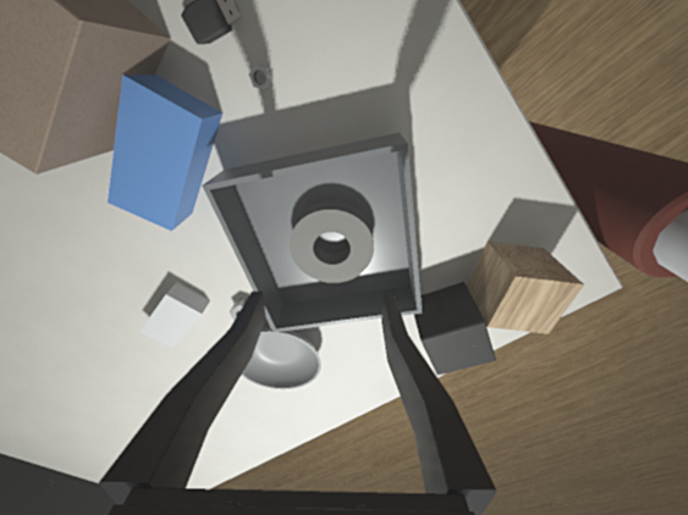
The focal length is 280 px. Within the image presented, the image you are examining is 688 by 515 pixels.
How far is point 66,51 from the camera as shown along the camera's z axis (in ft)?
0.424

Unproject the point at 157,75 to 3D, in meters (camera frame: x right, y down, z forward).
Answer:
(-0.127, -0.124, 0.194)

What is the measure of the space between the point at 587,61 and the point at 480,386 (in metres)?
1.483

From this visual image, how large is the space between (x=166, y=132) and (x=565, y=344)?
175.4cm

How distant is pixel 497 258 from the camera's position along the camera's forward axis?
0.773 feet

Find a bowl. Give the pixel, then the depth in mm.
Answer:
(282,361), 349 mm

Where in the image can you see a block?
(160, 150)

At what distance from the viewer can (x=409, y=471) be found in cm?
217.2

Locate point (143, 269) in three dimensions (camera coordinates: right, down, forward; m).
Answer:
(-0.198, 0.011, 0.284)

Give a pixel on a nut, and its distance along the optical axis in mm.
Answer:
(254, 77), 191 mm

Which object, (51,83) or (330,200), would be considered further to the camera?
(330,200)

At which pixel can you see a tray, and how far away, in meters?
(282, 201), 0.238 meters

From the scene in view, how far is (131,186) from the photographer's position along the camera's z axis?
0.202 m

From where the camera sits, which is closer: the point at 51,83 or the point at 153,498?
the point at 153,498

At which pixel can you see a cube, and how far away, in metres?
(453,330), 0.240 metres

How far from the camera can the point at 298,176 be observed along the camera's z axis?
8.89 inches

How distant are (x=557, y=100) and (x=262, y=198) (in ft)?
3.257

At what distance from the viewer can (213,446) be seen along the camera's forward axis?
0.481 metres

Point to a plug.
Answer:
[210, 16]

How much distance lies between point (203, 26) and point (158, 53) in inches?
1.40

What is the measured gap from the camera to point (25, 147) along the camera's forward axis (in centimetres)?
15.2

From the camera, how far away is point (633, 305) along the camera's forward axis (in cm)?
122.7

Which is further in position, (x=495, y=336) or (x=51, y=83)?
(x=495, y=336)
